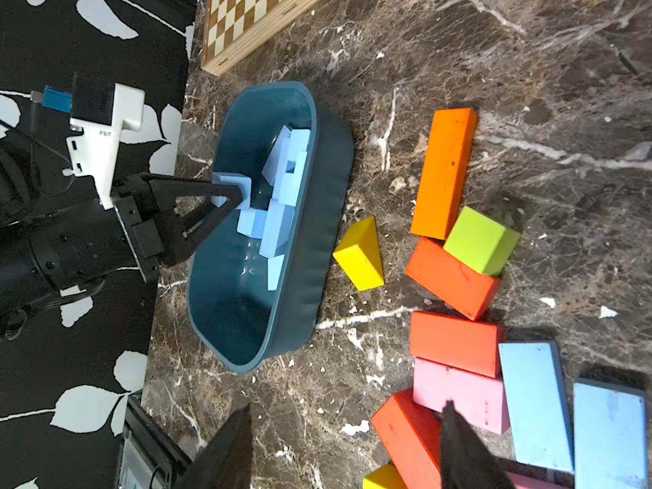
1. Q: fingertip offset to the orange block at pixel x=410, y=445 in gripper frame? Reply in plain English.
That's 4.3 cm to the right, 13.6 cm down and 8.1 cm forward.
